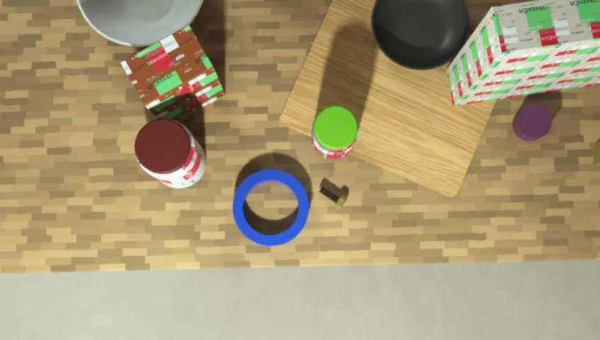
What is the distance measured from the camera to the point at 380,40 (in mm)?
1115

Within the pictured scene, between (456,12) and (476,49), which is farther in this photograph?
(456,12)

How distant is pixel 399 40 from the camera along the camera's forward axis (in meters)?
1.132

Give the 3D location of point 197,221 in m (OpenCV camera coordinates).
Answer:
(-0.142, 0.071, 1.106)

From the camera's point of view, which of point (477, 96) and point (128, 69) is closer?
point (128, 69)

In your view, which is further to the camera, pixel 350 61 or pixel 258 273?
pixel 258 273

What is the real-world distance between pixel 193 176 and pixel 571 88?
0.540 metres

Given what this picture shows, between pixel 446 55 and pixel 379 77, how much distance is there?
0.321 ft

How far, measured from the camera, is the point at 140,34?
3.693 ft

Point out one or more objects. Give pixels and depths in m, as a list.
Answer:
- jar (170, 153): 0.968 m
- box (174, 76): 0.968 m

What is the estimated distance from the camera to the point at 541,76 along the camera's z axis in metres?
1.006

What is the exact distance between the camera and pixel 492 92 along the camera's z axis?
106.5 cm

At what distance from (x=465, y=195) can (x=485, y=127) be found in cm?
10.1

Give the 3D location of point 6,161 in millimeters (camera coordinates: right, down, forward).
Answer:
(-410, -11, 1117)

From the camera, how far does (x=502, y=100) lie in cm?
112.8

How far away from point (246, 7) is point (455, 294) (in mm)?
974

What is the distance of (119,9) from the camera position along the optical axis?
3.736 feet

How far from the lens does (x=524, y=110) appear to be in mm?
1098
